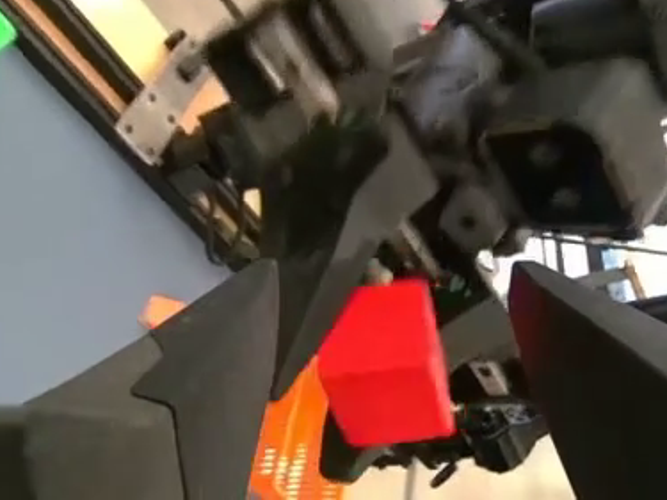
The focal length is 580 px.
Question: For a two-finger grasp, how wide is the red block located at (381, 365) (millimeters)? Leave out the unit.
Answer: 31

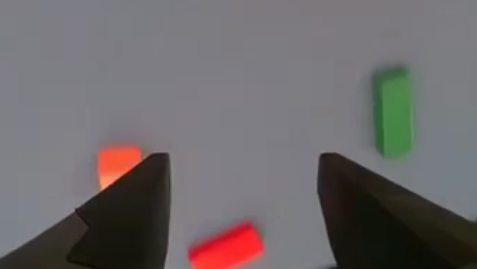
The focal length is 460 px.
Question: For a two-finger grasp, how wide is the green block located at (393, 104) (millimeters)? Leave out the unit.
Answer: 29

